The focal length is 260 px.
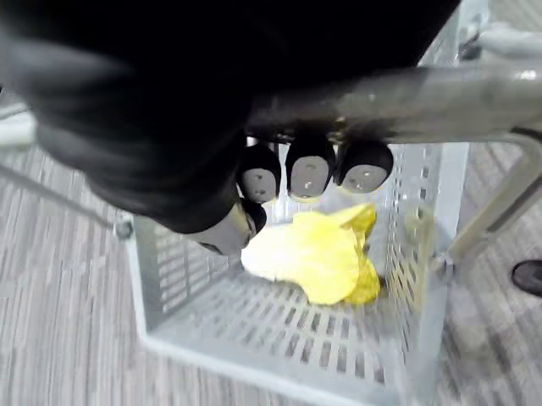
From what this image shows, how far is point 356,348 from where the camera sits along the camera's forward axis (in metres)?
0.260

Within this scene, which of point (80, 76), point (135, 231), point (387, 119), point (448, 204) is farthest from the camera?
point (135, 231)

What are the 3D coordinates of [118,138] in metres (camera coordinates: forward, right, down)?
(0.051, -0.029, -0.015)

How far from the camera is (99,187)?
64 millimetres

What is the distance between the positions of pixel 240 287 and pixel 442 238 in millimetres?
277

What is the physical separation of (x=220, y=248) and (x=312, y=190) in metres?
0.043

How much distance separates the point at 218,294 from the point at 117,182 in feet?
1.052

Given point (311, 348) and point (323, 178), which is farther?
point (311, 348)

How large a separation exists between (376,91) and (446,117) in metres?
0.017

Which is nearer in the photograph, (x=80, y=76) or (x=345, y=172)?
(x=80, y=76)

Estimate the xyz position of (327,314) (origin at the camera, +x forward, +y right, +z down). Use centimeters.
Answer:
(31.9, 7.9, 12.6)

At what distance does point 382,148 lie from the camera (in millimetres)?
85

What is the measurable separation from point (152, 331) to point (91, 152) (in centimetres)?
28.7

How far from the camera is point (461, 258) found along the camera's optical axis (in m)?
0.138

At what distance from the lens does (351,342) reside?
0.270 metres

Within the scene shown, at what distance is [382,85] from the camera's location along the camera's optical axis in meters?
0.061

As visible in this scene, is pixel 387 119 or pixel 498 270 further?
pixel 498 270

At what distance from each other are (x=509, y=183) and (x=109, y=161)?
12.1 centimetres

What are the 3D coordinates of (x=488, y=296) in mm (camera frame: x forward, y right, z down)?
(466, 411, 154)

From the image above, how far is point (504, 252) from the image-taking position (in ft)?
1.570

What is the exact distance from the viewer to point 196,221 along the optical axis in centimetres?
7.8

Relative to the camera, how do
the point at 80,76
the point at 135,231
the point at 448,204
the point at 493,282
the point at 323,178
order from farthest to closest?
1. the point at 493,282
2. the point at 135,231
3. the point at 448,204
4. the point at 323,178
5. the point at 80,76

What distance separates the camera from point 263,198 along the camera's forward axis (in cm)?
10.4
